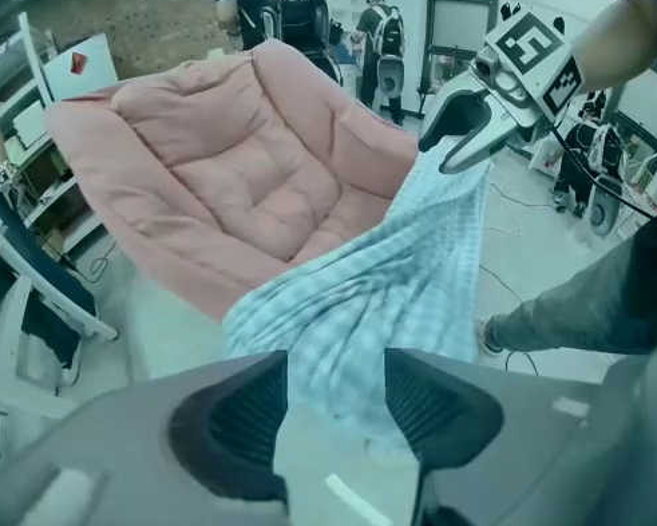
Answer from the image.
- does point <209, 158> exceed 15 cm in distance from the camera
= Yes
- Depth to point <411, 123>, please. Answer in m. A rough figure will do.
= 2.28
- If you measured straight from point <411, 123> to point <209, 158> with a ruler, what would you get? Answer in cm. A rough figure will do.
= 291
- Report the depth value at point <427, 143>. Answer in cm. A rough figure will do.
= 21
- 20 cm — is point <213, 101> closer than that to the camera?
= No
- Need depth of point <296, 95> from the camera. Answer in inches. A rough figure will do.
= 17
